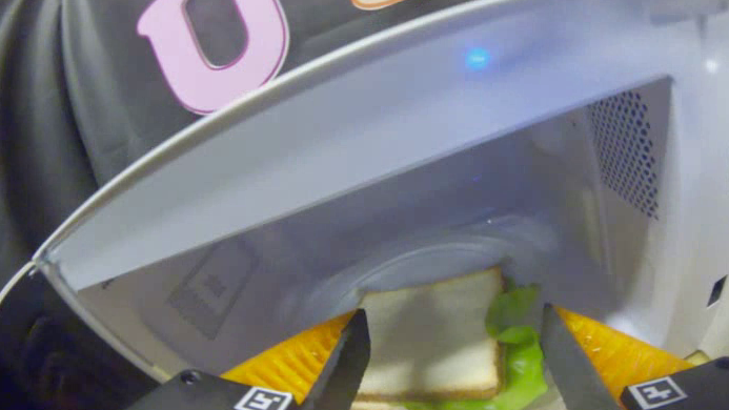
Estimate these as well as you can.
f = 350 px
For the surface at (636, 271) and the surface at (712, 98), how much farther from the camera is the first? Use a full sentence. Compared with the surface at (712, 98), the surface at (636, 271) is farther from the lens by 8 centimeters.
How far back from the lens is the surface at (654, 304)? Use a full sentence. Seen from the camera, the surface at (654, 304) lies at a depth of 11 centimeters.
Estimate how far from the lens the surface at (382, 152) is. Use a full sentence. From the lens, the surface at (382, 152) is about 7 centimeters away.
